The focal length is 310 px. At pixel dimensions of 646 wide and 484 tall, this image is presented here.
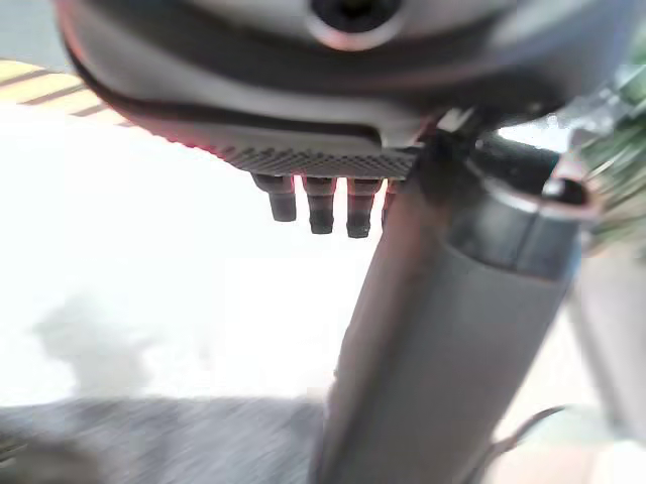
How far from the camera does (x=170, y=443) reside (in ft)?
1.355

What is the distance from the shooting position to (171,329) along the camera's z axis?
0.461m

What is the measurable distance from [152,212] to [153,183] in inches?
2.17

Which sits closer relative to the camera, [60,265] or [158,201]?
[60,265]

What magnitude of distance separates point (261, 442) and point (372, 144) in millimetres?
531

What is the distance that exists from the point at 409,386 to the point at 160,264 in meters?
0.506

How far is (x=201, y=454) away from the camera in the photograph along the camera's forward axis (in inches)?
16.83

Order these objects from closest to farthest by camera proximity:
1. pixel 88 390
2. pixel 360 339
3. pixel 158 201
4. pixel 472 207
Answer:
pixel 472 207
pixel 360 339
pixel 88 390
pixel 158 201

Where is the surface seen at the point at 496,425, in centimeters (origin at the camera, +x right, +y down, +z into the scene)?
(3.8, 4.1, 7.3)

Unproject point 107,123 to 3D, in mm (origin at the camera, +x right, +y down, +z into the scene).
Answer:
(-382, -219, 513)

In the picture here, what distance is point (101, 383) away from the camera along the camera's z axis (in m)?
0.396

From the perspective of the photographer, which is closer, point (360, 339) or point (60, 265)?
point (360, 339)

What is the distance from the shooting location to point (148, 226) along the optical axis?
493mm

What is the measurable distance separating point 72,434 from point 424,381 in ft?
1.588

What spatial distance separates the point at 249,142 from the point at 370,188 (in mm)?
72

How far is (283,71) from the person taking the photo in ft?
0.162

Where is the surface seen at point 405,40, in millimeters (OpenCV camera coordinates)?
(10, -31, 45)

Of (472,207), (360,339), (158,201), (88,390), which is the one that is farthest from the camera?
(158,201)

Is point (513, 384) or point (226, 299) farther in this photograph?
point (226, 299)

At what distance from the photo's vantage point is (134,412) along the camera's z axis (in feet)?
1.326

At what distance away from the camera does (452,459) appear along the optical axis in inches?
3.09

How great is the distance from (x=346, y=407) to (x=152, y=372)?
0.449m

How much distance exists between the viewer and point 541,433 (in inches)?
8.12
